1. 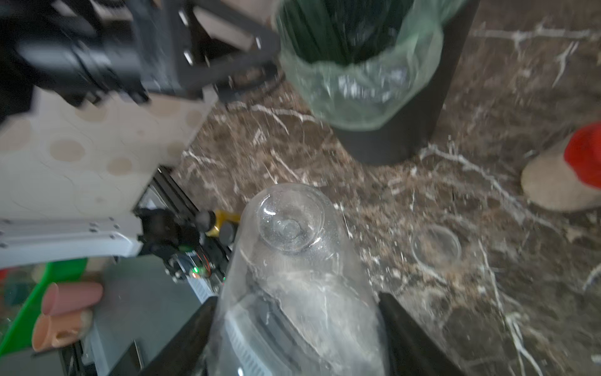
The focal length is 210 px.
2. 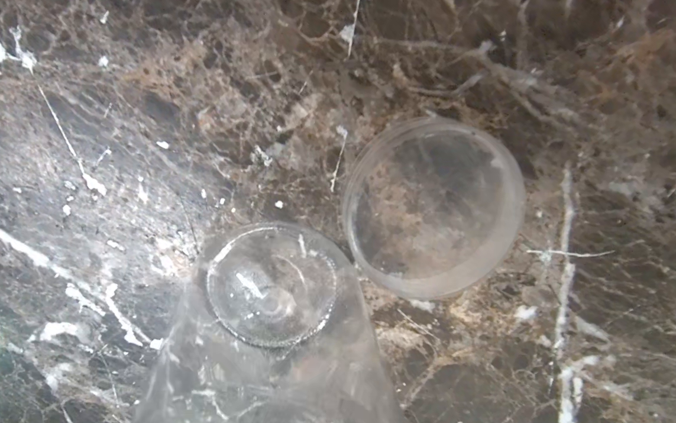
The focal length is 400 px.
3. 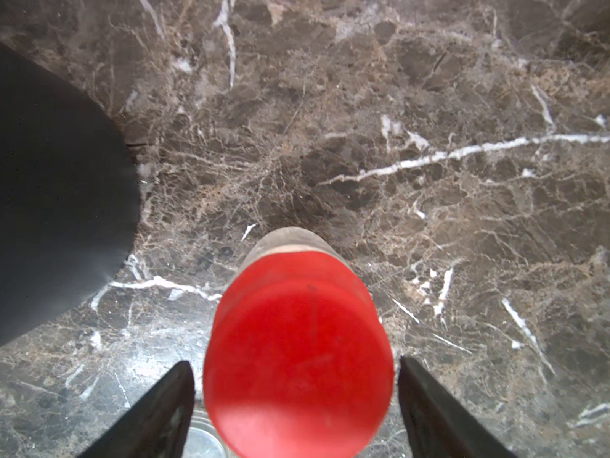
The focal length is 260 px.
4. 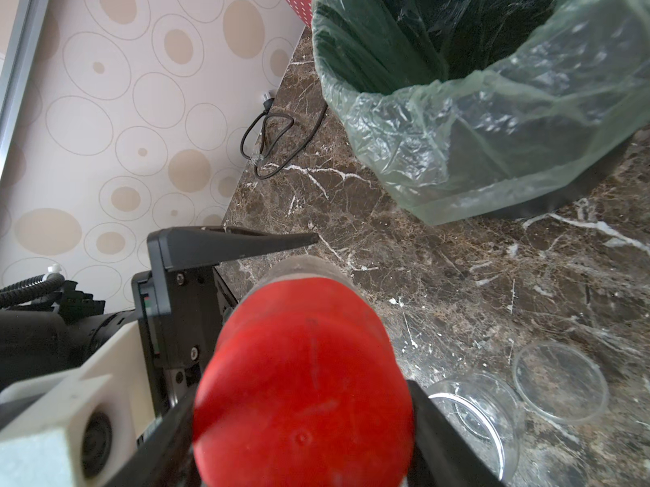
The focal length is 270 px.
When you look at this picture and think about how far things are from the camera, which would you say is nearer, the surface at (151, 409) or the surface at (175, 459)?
the surface at (175, 459)
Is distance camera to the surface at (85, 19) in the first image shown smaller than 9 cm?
no
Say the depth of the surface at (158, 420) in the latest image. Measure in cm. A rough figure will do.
approx. 14 cm
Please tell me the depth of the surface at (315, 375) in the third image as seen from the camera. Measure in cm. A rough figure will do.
approx. 8 cm
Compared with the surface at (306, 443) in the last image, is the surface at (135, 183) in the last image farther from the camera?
yes
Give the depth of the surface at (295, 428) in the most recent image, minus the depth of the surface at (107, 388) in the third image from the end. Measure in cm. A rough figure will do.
-10 cm
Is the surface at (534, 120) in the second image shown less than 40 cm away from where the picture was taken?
yes
